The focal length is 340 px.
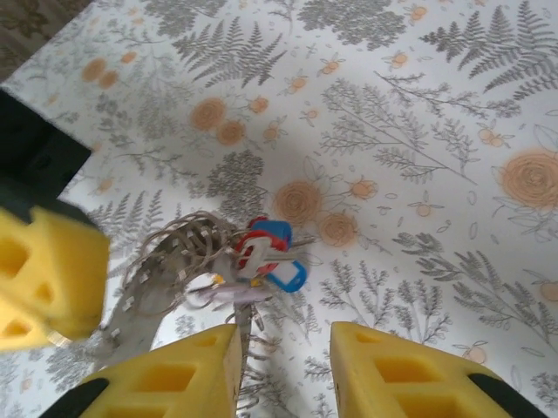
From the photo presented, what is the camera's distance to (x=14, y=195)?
0.350ft

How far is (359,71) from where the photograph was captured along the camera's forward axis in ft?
1.039

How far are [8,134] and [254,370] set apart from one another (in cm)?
20.1

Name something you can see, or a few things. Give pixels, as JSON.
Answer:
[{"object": "keyring", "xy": [259, 253]}]

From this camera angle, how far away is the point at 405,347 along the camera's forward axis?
0.240ft

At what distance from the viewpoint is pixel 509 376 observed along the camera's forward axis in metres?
0.197

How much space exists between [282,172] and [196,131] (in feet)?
0.367

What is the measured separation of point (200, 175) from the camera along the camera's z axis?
0.324m

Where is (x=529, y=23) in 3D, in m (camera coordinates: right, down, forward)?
(0.209, -0.156, 0.283)

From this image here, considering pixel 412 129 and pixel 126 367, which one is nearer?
pixel 126 367

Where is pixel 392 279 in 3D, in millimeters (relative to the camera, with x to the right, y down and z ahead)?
(78, 50, 237)

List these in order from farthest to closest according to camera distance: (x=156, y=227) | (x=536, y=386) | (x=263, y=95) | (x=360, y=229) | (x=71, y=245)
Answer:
(x=263, y=95)
(x=156, y=227)
(x=360, y=229)
(x=536, y=386)
(x=71, y=245)

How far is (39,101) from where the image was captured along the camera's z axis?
0.459m

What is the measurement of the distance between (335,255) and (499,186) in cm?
12.6

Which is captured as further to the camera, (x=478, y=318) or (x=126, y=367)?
(x=478, y=318)

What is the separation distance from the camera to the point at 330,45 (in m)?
0.341

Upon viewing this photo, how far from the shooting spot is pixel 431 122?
0.903ft

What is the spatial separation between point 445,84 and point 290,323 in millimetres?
232
